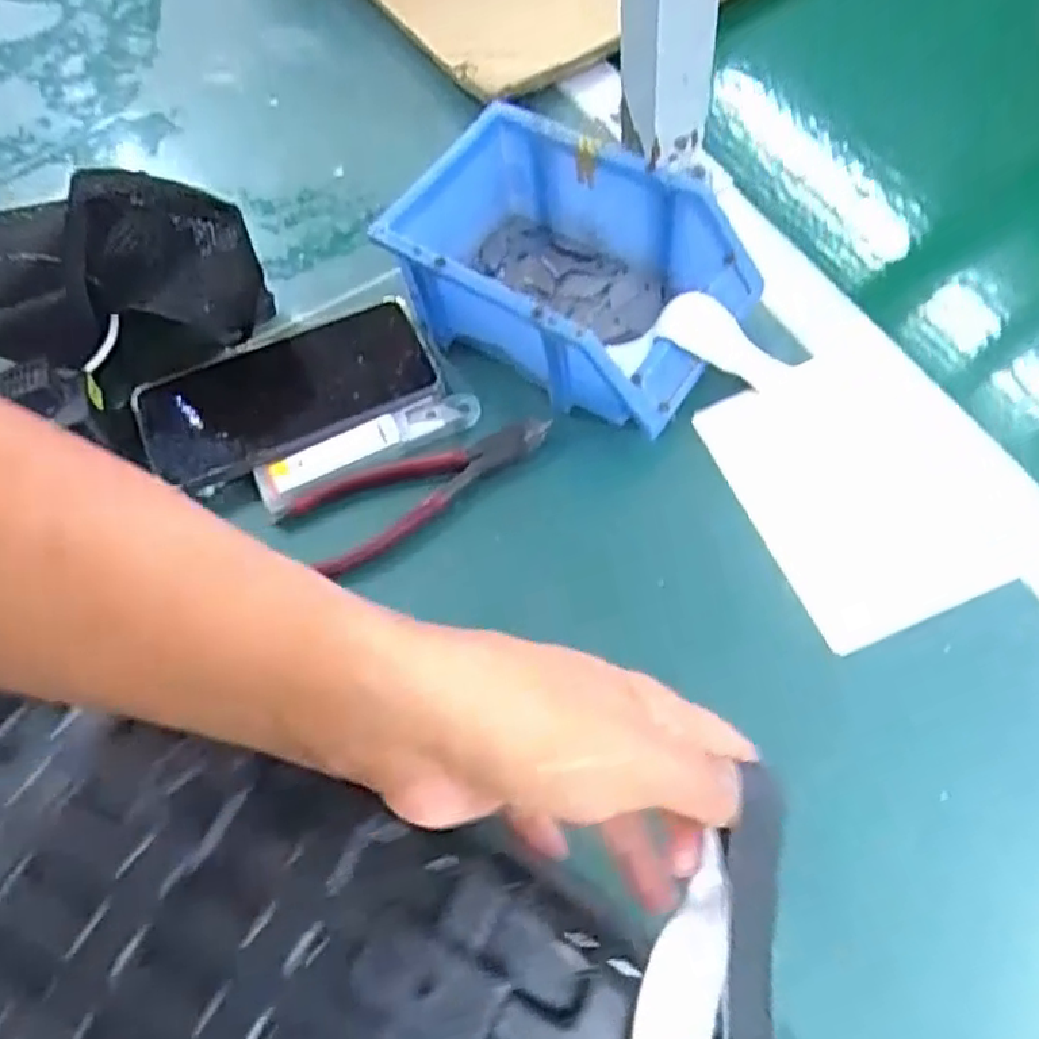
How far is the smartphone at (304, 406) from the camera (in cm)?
49.9
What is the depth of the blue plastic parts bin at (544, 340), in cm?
48.6
